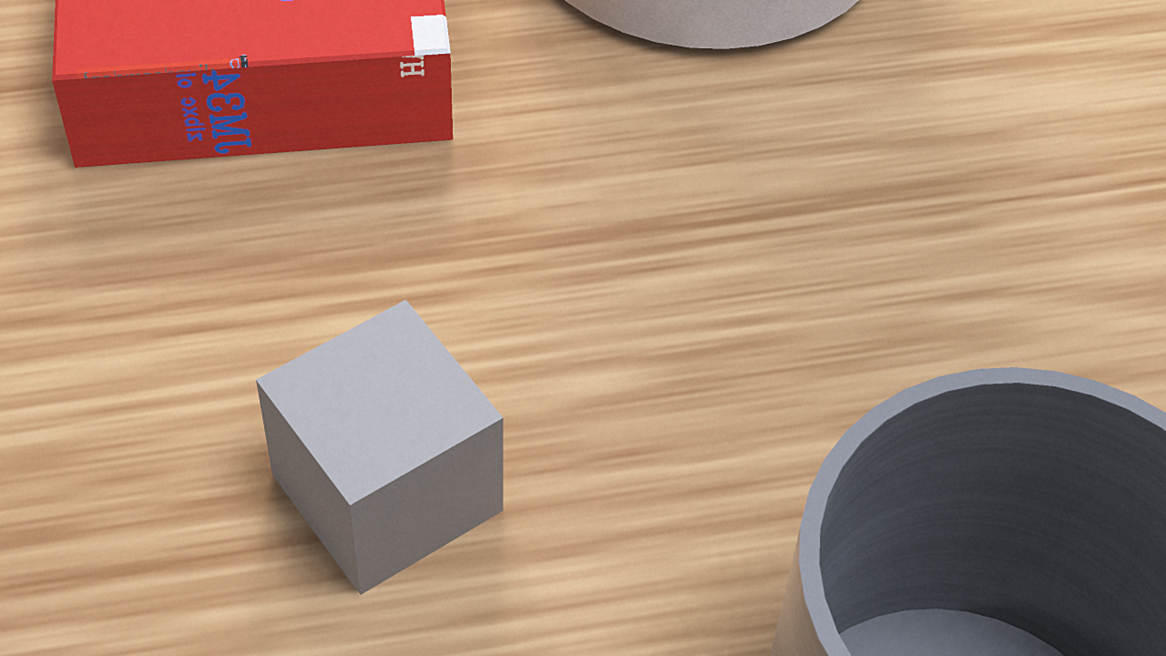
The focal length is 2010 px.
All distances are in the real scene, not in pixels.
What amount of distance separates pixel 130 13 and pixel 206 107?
1.00 inches

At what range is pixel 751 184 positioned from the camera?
444 millimetres

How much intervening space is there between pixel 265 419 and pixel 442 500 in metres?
0.037

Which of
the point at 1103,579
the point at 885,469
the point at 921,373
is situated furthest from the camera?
the point at 921,373

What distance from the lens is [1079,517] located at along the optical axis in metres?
0.343

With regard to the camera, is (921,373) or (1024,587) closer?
(1024,587)

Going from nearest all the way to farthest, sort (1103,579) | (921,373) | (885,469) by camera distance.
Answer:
(885,469), (1103,579), (921,373)

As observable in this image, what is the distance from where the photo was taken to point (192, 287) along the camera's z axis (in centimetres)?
42.3

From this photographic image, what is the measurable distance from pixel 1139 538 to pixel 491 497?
121 millimetres

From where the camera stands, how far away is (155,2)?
431mm

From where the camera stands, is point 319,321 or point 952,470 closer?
point 952,470

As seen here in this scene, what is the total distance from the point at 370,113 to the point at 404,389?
91 mm

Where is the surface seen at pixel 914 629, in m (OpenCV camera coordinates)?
(0.062, 0.056, 0.376)

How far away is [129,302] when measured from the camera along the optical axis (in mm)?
420

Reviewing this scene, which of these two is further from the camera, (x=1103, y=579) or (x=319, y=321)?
(x=319, y=321)

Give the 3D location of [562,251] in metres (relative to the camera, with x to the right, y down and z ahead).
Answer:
(-0.004, -0.016, 0.432)

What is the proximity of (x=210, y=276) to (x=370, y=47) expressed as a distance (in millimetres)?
59

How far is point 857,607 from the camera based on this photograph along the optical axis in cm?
37.0

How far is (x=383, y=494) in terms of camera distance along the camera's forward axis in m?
0.359

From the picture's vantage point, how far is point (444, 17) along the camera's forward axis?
432 mm

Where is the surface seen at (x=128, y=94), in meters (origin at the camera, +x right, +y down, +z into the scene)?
(-0.096, -0.049, 0.424)

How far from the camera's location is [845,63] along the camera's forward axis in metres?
0.467

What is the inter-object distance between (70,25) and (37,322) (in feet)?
0.209
